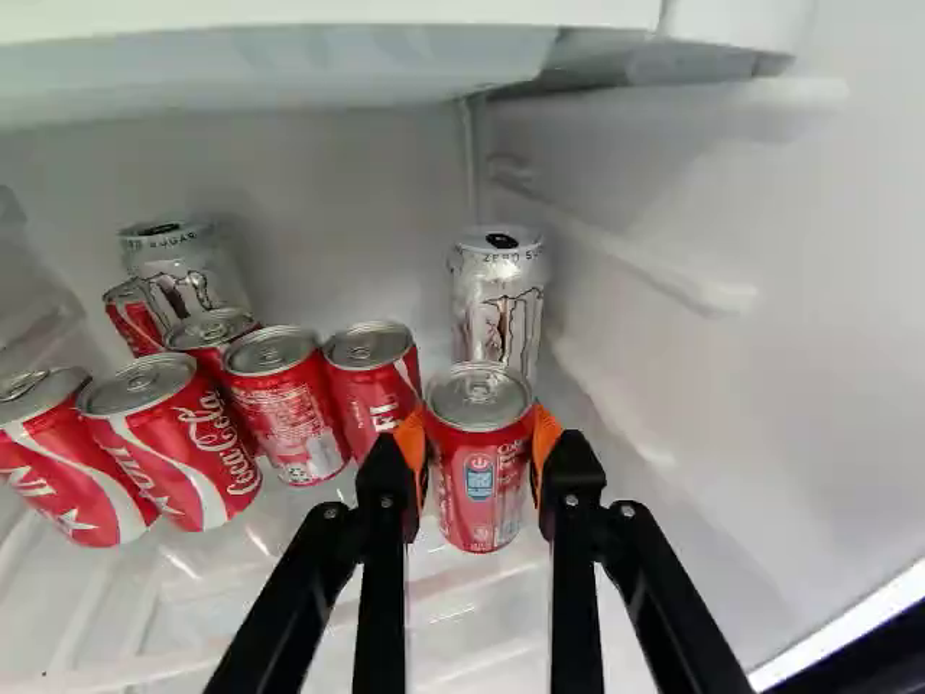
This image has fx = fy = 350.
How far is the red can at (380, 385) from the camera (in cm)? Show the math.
Actual size ≈ 5.2 cm
Endpoints: (335, 400), (419, 374)
Size in the image = √((419 - 335)² + (400 - 374)²) = 88 px
Distance from the camera = focal length · actual size / size in the image = 350 · 5.2 / 88 = 20.7 cm
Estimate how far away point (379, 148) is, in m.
0.311
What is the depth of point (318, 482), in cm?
24.1
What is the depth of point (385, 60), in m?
0.086
